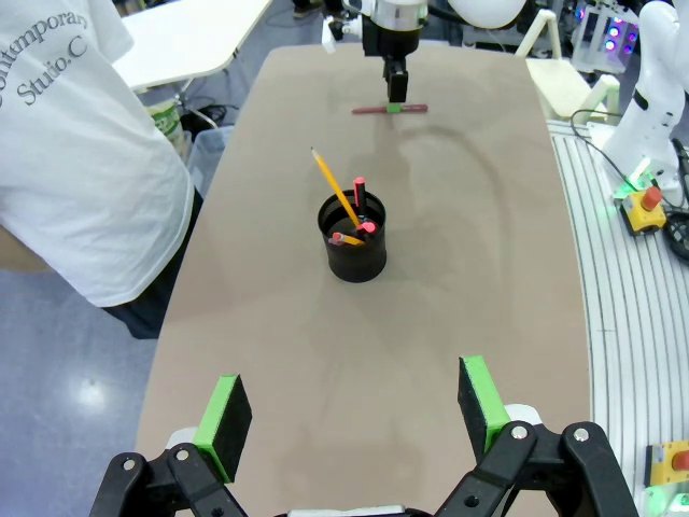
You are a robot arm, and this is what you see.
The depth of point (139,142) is 0.538 m.
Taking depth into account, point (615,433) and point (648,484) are 0.123 m apart.
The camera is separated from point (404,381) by 0.466 m.
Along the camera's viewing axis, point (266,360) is 0.494 m out.
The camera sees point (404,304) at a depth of 0.513 m.
